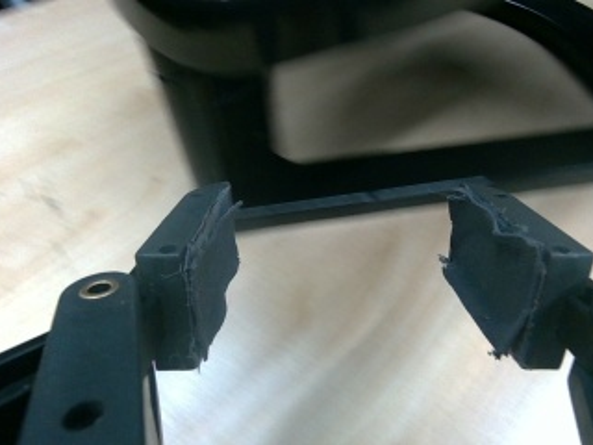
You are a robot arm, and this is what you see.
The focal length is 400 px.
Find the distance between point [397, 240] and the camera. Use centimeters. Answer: 17.8 cm
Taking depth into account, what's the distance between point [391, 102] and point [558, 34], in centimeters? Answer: 14.3 cm
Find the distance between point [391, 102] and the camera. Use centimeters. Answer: 23.9 cm
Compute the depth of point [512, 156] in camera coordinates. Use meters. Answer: 0.203 m
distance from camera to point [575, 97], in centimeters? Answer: 23.2 cm
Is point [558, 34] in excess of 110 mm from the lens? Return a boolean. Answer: True
